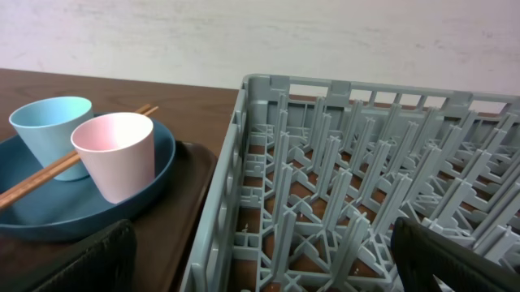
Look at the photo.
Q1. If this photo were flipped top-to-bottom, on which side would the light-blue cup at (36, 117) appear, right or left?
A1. left

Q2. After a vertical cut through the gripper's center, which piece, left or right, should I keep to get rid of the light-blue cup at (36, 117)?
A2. right

